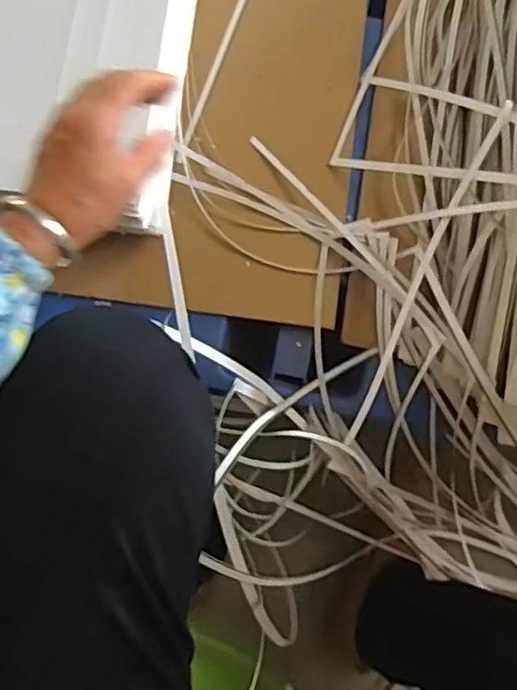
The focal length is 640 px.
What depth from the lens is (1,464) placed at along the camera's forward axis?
1.272ft

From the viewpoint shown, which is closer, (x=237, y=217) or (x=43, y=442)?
(x=43, y=442)

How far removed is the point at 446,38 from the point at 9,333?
57.4 centimetres

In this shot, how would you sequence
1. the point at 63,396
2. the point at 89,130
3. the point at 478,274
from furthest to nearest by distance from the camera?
the point at 478,274, the point at 63,396, the point at 89,130

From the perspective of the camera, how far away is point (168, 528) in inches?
17.01

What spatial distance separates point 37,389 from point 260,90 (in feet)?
1.46

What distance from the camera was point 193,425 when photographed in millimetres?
435

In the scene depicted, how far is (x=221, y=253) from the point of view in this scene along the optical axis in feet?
2.19

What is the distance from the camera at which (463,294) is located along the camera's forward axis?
64.1 cm

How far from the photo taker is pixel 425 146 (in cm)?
66.2

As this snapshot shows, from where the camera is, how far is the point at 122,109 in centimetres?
36.5

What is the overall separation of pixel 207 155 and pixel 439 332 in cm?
30.2

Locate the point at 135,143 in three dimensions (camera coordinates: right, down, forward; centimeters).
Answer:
(-7.7, -12.6, 37.7)

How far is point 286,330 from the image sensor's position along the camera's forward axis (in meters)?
0.69

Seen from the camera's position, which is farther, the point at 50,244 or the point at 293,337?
the point at 293,337

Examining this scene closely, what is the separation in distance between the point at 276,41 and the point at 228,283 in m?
0.28

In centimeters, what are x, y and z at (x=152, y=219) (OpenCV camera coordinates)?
(-10.1, -12.1, 58.7)

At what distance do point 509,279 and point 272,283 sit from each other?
22.9 centimetres

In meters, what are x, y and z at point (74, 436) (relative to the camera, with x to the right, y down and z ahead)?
(-0.113, 0.052, 0.398)

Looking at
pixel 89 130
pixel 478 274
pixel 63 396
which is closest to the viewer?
pixel 89 130

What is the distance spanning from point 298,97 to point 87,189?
1.297 feet

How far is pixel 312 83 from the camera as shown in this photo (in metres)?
0.68

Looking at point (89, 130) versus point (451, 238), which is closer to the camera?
point (89, 130)
